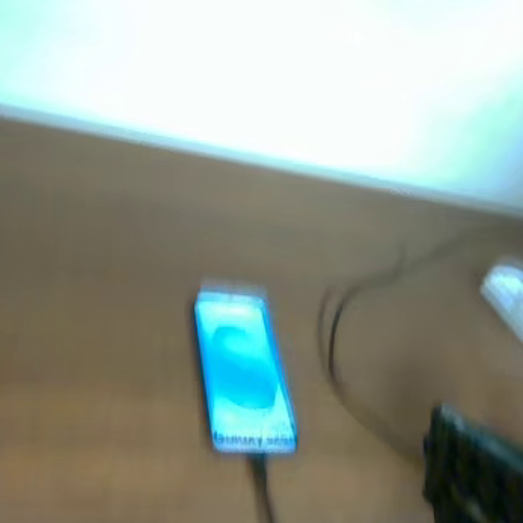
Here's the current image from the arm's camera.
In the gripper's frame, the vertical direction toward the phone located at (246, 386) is down.
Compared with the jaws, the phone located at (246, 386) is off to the right.
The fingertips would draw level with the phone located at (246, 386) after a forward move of 0.264 meters.
